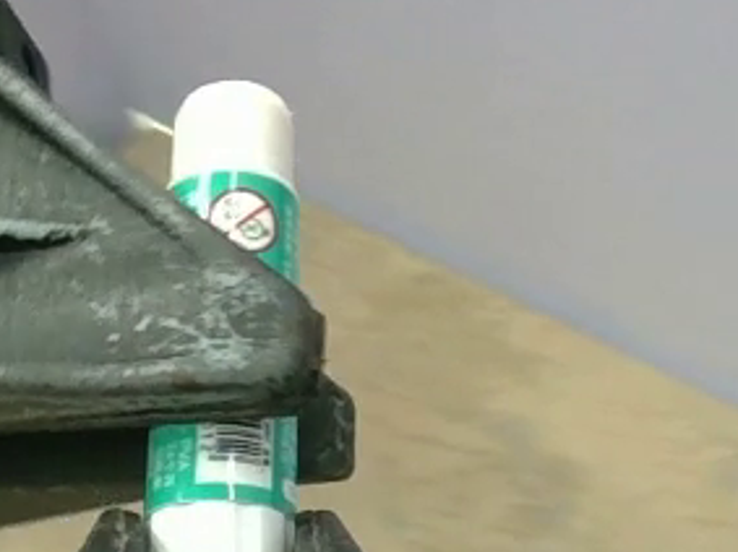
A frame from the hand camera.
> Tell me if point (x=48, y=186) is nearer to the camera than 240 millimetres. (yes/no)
Yes
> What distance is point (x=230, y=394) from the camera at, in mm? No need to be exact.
Approximately 133 millimetres
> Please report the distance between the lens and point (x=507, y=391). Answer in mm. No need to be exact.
Approximately 597 millimetres
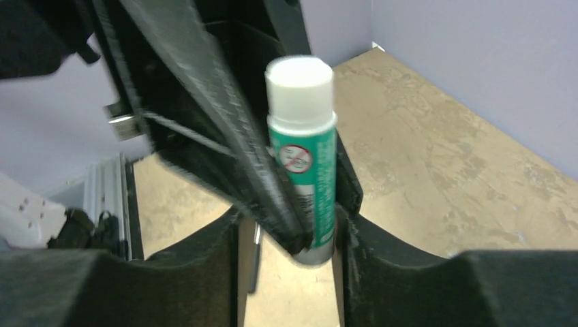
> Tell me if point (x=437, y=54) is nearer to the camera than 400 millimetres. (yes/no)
No
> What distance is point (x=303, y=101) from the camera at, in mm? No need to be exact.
Approximately 78 millimetres
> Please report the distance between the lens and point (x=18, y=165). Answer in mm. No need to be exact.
Approximately 658 millimetres
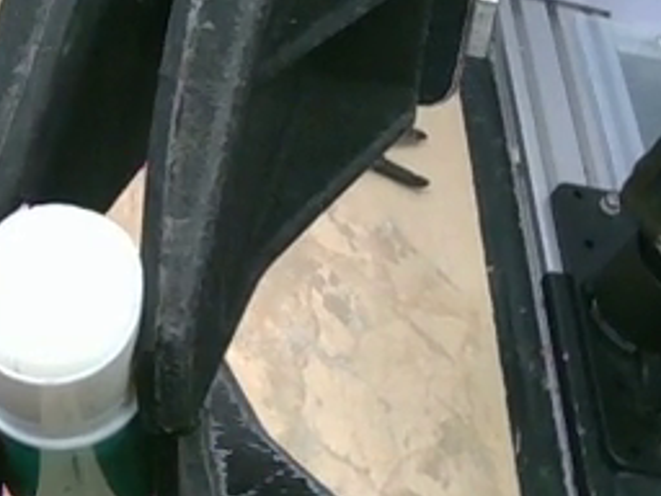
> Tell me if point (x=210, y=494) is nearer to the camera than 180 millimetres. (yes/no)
Yes
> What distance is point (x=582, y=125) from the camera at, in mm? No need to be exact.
Approximately 804 millimetres
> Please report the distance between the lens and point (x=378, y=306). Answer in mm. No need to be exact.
Approximately 652 millimetres
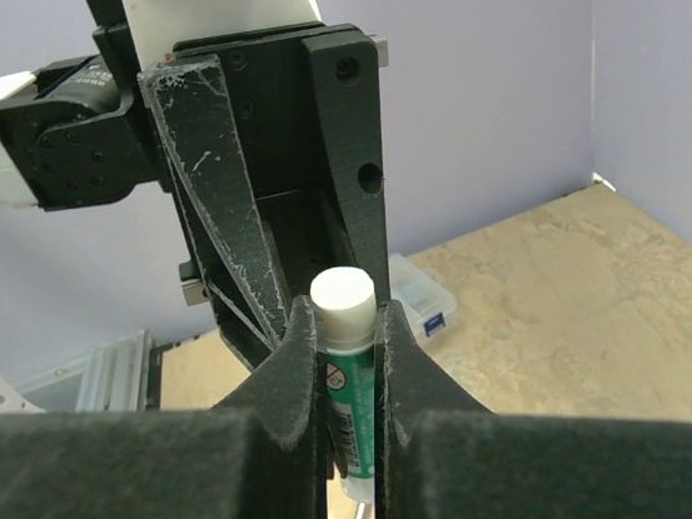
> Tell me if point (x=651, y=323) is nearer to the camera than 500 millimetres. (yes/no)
No
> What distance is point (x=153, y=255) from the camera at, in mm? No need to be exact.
Approximately 766 millimetres
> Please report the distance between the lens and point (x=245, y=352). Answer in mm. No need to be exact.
Approximately 192 millimetres
